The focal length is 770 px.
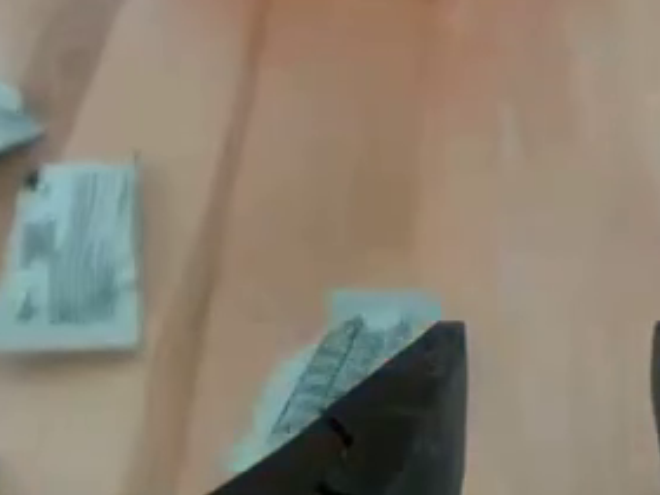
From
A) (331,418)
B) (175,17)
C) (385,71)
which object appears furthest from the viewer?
(175,17)

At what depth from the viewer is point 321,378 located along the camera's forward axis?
167mm

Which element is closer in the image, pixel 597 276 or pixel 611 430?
pixel 611 430

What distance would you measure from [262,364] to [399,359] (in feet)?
0.276

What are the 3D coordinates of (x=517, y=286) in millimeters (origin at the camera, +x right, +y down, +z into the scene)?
(44, 9, 176)

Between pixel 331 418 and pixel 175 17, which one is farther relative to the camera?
pixel 175 17

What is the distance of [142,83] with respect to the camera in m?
0.232

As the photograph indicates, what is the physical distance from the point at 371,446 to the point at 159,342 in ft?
0.382

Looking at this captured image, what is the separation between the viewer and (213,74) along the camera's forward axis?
231mm

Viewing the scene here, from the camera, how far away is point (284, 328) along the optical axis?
0.581 ft

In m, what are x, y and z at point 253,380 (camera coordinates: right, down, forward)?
(-0.015, 0.028, 0.170)

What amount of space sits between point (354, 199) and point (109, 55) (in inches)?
3.69

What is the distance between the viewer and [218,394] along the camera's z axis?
6.66 inches

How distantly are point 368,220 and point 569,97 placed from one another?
72 millimetres

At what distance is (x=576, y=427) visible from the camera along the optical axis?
15.4cm

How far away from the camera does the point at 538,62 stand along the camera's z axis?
0.222 m

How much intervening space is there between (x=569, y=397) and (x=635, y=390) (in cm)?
1.5

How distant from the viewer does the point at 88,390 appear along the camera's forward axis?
0.174 metres

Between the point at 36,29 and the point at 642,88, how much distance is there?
184 millimetres

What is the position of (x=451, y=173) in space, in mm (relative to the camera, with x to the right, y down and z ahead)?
(32, -20, 199)

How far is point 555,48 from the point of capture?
8.88 inches

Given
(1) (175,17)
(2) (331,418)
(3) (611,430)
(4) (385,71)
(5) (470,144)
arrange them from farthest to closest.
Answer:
(1) (175,17) > (4) (385,71) > (5) (470,144) > (3) (611,430) > (2) (331,418)
